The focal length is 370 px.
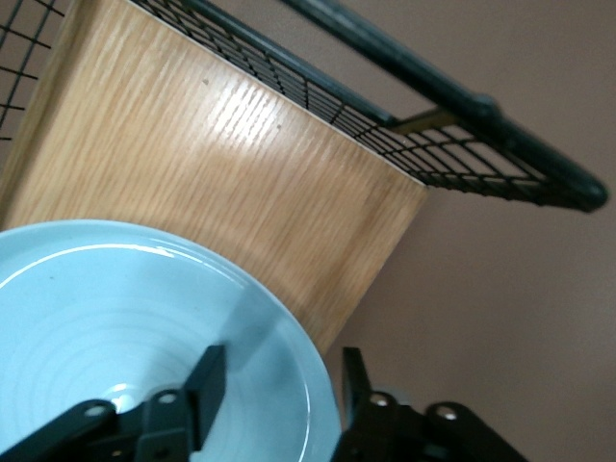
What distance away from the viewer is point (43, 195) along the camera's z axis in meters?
0.149

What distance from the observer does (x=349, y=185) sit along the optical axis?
0.493ft

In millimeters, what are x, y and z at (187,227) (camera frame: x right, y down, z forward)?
(-50, -2, 152)

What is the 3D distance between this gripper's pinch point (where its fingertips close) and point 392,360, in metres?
0.201

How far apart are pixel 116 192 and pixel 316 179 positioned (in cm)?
8.0

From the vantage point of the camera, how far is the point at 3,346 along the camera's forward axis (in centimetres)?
15.3

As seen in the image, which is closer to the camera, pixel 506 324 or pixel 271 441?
pixel 271 441

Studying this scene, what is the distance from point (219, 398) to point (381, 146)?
121mm

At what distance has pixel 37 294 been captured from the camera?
149mm

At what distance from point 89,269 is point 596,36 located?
0.381m

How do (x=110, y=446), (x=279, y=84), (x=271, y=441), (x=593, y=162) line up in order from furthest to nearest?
(x=593, y=162) → (x=271, y=441) → (x=279, y=84) → (x=110, y=446)

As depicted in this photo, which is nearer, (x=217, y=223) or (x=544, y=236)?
(x=217, y=223)

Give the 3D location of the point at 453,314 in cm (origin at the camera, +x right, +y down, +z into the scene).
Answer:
(12.7, 7.3, 33.0)

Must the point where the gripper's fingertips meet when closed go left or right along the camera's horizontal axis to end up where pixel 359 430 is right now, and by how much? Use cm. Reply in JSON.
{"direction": "right", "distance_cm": 2.4}

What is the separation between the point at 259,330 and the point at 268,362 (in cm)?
1.5

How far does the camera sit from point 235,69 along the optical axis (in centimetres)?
14.2

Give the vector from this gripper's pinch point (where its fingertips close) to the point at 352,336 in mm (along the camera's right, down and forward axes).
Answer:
(49, 33, 169)

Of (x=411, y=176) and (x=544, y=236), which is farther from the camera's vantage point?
(x=544, y=236)

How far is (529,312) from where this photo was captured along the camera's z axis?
33.0 centimetres

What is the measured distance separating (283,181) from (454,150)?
0.208m

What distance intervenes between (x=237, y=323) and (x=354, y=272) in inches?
2.09

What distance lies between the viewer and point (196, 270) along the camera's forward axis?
149mm

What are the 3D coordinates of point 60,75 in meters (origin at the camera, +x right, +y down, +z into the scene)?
(-0.095, -0.060, 0.140)

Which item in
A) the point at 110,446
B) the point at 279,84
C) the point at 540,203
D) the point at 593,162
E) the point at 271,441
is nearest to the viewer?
the point at 540,203

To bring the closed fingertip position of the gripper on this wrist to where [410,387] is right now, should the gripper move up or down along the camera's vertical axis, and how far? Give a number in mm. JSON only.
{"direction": "down", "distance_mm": 83}

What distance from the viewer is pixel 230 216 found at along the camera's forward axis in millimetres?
152

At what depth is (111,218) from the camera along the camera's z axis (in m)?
0.151
